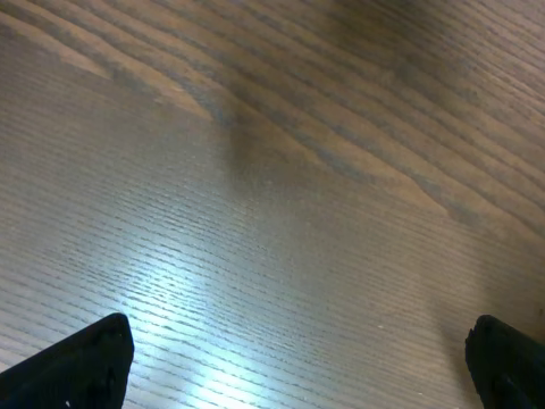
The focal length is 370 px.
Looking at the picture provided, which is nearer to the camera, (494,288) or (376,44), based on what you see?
(376,44)

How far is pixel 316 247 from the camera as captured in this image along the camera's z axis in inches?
9.10

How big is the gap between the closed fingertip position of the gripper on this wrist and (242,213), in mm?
137

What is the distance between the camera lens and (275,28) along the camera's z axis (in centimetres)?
21.7

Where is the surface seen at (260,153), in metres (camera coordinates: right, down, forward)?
(-0.007, -0.030, 0.224)

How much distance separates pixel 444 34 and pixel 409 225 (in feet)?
0.399

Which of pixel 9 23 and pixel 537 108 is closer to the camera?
pixel 9 23

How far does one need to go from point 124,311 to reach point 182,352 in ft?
0.142

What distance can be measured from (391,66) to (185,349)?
21.7cm

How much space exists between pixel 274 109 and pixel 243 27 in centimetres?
5.0

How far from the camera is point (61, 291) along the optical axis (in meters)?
0.225

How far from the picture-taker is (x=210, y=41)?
0.707 ft

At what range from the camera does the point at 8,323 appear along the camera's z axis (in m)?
0.225

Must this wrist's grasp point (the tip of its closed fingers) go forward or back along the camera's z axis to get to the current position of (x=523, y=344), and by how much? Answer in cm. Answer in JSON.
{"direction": "back", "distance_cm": 2.3}

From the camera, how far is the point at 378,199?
0.230 meters

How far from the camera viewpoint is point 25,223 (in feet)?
0.722

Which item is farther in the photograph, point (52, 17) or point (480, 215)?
point (480, 215)

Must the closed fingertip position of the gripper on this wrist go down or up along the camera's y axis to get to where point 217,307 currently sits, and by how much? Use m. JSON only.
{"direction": "down", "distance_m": 0.030}

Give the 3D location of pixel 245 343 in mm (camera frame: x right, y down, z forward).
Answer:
(-17, 88, 235)

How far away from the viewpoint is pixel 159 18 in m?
0.213

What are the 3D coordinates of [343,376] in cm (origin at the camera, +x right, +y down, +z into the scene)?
(4.7, 11.4, 24.1)

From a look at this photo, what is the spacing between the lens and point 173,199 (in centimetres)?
22.3

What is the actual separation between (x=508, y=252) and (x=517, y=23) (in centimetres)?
15.0

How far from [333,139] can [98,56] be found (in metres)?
0.142

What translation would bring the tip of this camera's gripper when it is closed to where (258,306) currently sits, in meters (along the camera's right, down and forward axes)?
(-0.014, 0.030, 0.138)
